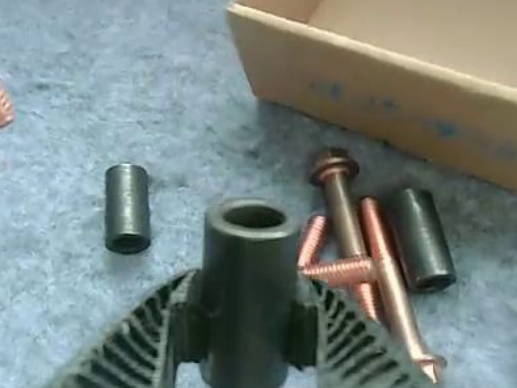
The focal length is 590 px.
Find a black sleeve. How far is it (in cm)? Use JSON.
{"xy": [244, 261], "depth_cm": 10.5}
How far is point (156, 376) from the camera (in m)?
0.091
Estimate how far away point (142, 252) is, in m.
0.241
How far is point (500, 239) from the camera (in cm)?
21.8
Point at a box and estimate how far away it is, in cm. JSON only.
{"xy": [434, 117], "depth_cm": 21.0}
